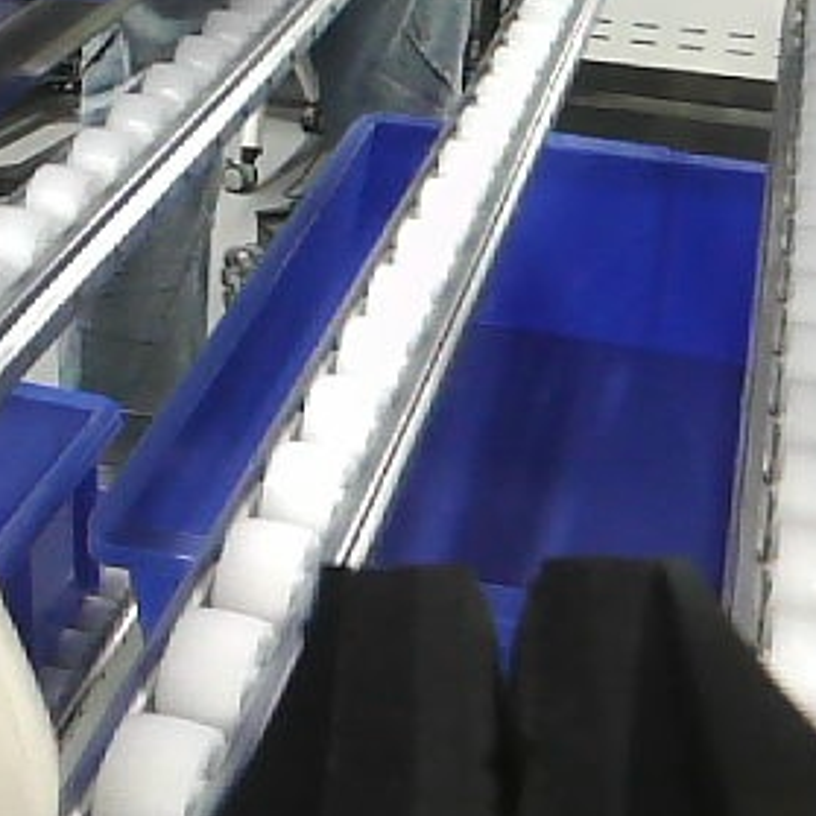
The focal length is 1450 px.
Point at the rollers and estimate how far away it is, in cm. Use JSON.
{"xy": [258, 568], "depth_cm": 38.6}
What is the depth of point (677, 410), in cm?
111.0
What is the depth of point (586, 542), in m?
1.091
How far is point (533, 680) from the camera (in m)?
0.101
